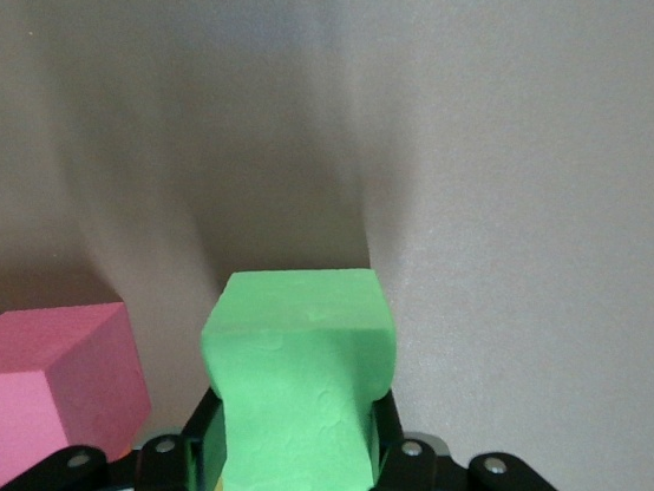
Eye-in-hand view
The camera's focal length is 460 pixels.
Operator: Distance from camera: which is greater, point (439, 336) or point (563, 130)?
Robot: Point (439, 336).
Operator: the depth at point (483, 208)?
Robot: Approximately 19.0 cm.
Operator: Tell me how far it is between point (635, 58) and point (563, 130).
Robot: Approximately 3.5 cm.
